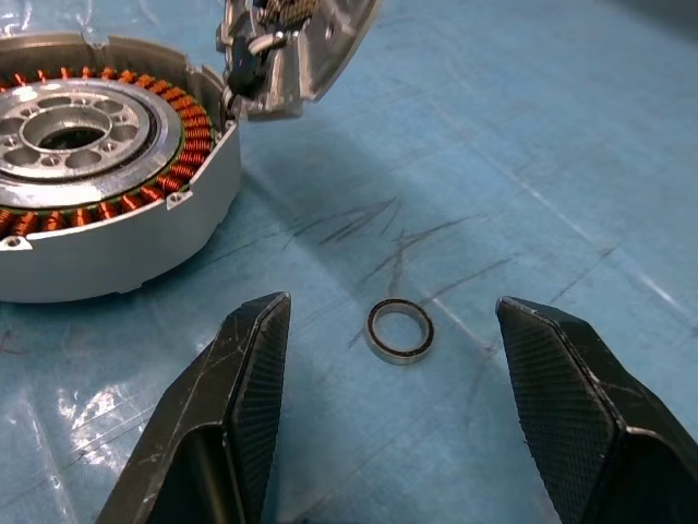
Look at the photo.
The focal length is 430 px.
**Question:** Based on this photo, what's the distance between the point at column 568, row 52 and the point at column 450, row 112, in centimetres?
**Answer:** 13.2 cm

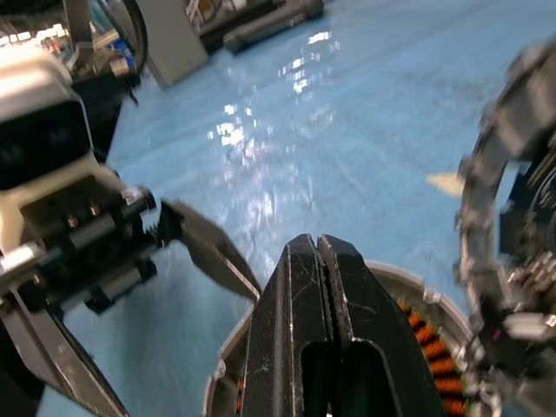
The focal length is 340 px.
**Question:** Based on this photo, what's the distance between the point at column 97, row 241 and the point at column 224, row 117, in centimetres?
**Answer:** 31.1 cm

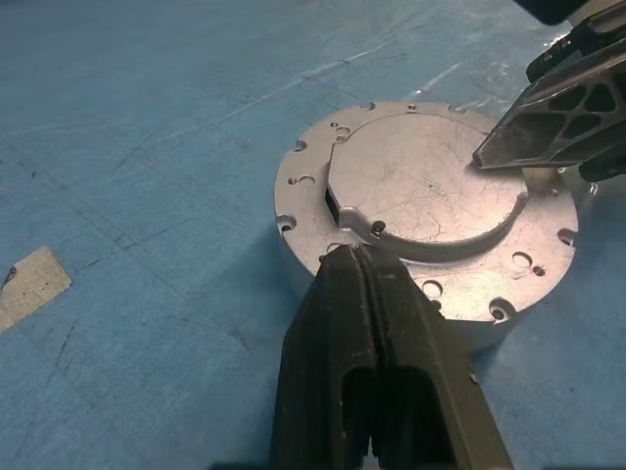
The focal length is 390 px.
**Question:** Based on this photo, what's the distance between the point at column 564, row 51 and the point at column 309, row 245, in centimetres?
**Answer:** 12.9 cm

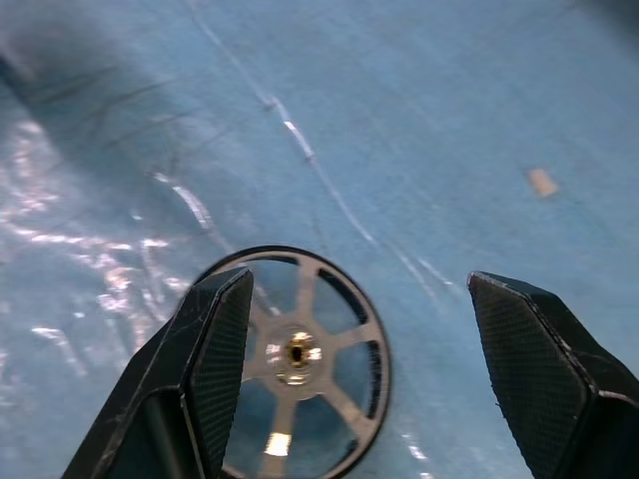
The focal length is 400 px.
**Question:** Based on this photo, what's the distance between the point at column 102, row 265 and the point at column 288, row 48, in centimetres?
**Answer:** 15.3 cm

